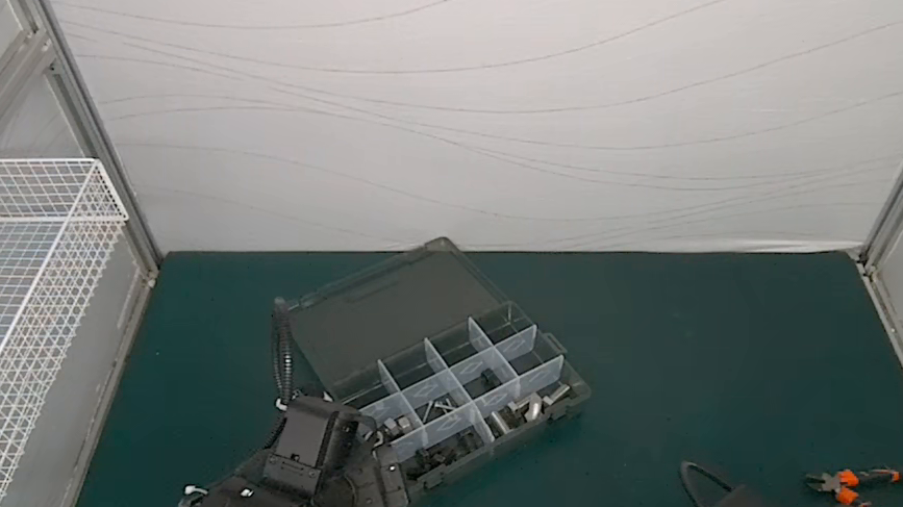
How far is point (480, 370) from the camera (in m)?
1.072
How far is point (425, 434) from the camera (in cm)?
98.8
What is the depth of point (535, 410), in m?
1.019
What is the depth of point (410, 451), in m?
0.989
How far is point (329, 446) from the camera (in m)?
0.659
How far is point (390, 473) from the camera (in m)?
0.780
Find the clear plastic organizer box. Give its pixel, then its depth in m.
(436, 360), 1.055 m
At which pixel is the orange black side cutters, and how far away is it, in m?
(843, 484), 0.968 m
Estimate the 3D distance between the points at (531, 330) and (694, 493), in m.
0.439
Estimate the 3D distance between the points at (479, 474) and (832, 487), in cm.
44.9
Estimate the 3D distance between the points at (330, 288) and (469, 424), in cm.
33.4
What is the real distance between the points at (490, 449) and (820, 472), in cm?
42.7
